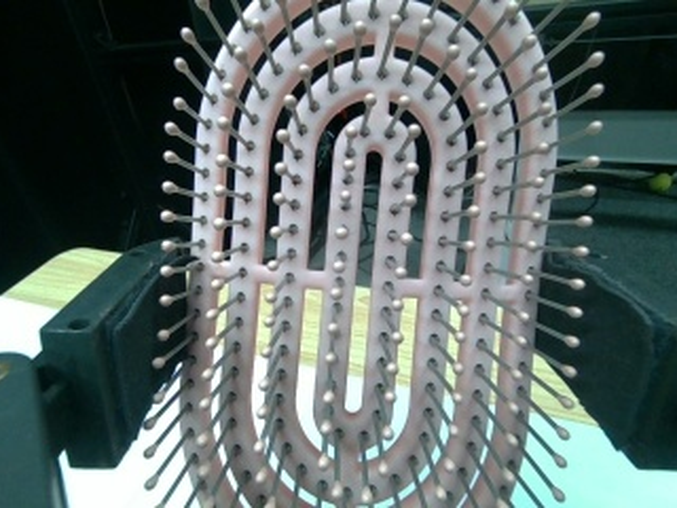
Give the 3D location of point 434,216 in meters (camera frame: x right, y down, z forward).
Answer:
(0.020, -0.008, 0.097)

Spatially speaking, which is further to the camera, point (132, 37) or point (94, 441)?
point (132, 37)

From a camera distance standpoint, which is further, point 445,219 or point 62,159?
point 62,159

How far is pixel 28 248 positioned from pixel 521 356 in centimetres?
130.5

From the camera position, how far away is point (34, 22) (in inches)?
41.02

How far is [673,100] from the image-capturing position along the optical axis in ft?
4.119

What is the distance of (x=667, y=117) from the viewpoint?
1.261 meters

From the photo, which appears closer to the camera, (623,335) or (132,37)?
(623,335)

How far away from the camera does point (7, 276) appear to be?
1.062m

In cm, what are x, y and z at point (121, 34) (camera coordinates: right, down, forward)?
(-55.1, -55.6, 113.8)

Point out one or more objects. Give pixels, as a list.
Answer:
- pink vented hairbrush [371, 263]

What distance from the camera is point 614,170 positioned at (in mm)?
1737

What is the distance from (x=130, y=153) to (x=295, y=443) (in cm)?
128.8

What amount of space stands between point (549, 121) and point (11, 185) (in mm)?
1276

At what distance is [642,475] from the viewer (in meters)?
0.194

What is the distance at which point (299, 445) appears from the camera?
3.84 inches

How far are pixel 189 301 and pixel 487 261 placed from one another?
6.1 cm

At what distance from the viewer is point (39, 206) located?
113.1cm
